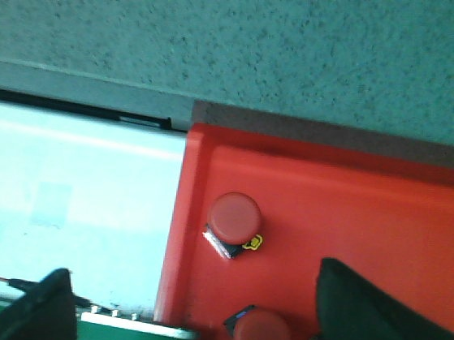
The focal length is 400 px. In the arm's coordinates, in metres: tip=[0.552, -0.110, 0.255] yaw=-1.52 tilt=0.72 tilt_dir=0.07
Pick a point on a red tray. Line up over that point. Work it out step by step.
Red tray: at (375, 213)
Where the gripper would land: (204, 322)
Error right in the picture ≈ 0.156 m
Error up in the picture ≈ 0.087 m
Picture right, in the arm's axes = (cos(yaw), sin(yaw)) = (cos(-1.52), sin(-1.52)) = (0.051, -0.999)
Picture up, in the arm's axes = (-sin(yaw), cos(yaw)) = (0.999, 0.051)
Move = error right * picture right + error up * picture up = 0.156 * (0.051, -0.999) + 0.087 * (0.999, 0.051) = (0.095, -0.151) m
Target = tip + move = (0.552, -0.110) + (0.095, -0.151) = (0.647, -0.261) m
Distance to move = sqrt(0.095^2 + (-0.151)^2) = 0.178 m
Lined up before the move (within 0.02 m)? 0.178 >= 0.02, so no
